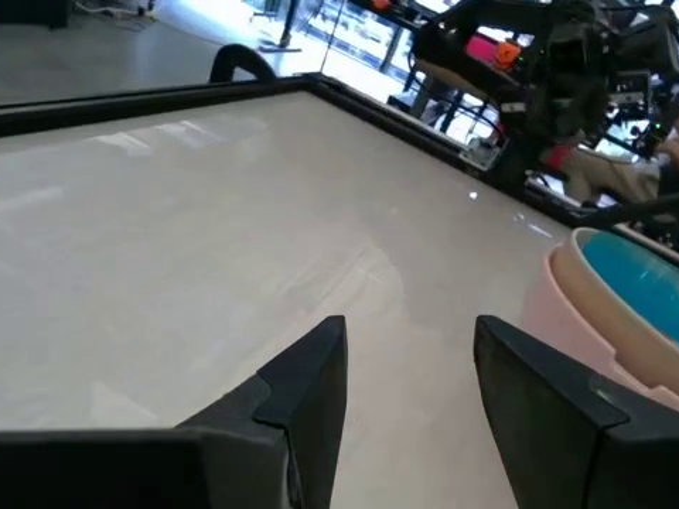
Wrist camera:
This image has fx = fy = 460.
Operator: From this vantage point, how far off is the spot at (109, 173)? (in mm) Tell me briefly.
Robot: Close to 392mm.
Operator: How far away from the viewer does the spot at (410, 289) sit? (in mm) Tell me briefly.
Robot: It's about 412mm away.
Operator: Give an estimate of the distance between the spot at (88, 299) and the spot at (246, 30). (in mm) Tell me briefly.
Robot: Roughly 3970mm.
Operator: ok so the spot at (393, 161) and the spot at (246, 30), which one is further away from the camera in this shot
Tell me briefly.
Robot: The spot at (246, 30) lies farther out.
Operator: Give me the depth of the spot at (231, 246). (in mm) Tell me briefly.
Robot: Somewhere near 367mm.
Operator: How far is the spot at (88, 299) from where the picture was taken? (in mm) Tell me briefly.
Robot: Roughly 262mm from the viewpoint.
